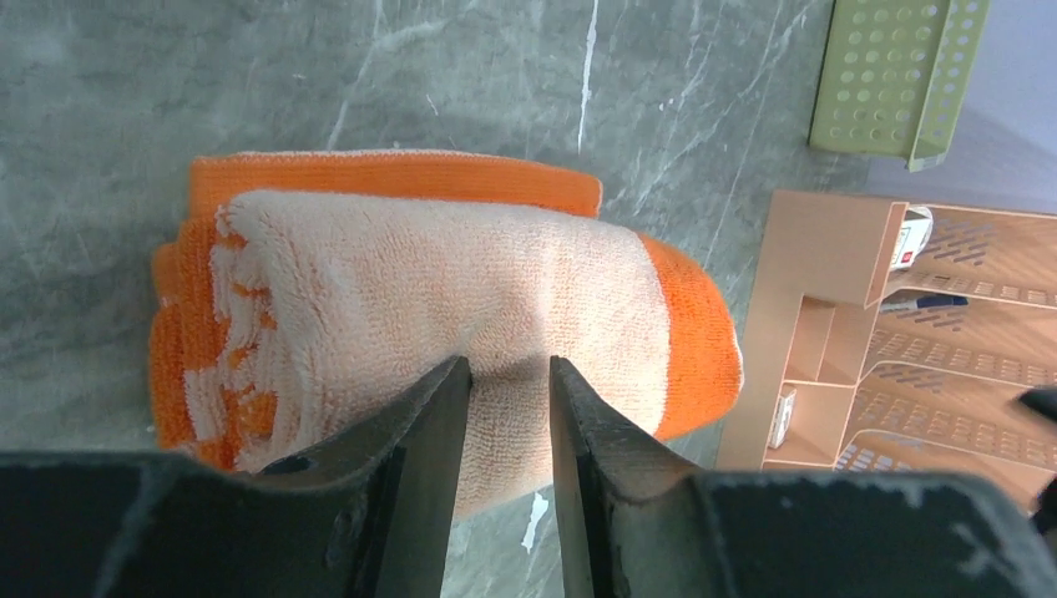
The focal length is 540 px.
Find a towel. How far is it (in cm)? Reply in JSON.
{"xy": [354, 267], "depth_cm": 12.9}
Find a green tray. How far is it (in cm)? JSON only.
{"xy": [900, 46], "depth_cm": 42.3}
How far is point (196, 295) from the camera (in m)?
0.128
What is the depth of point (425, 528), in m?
0.088
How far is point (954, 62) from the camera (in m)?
0.544
